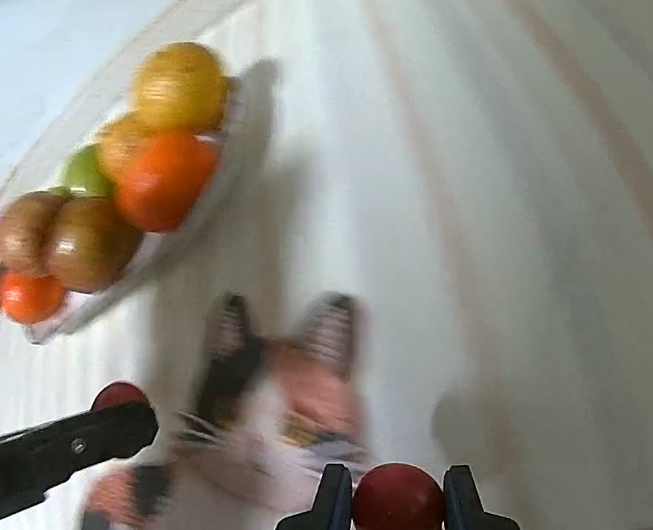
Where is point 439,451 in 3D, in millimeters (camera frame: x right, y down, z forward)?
(41, 69, 157)

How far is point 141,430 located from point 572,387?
14.1 centimetres

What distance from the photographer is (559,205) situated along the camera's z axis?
0.17m

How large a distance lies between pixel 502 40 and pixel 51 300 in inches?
14.35

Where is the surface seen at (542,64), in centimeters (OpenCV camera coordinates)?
(10.4, -10.9, 20.4)

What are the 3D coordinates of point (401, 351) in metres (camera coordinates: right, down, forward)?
(0.030, 0.035, 0.182)

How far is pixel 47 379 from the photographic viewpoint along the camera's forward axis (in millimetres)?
347

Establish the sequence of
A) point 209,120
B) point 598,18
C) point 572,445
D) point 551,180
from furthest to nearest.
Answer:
point 209,120 > point 598,18 > point 551,180 > point 572,445

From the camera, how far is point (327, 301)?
211 mm

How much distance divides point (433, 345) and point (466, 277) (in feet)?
0.10

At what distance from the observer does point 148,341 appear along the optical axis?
275 mm

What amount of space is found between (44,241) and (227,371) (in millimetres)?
175

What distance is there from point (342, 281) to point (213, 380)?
0.284ft

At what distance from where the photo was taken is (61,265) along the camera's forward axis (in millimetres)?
270

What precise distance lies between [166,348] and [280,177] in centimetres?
11.9

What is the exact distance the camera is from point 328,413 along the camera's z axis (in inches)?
7.39

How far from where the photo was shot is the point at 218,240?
271mm

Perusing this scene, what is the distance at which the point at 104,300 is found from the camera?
305 millimetres

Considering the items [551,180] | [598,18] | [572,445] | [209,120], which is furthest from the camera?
[209,120]

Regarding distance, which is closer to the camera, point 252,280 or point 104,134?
point 252,280

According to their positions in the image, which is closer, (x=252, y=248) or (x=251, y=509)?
(x=251, y=509)

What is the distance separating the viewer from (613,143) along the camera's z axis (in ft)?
0.55

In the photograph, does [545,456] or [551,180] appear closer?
[545,456]
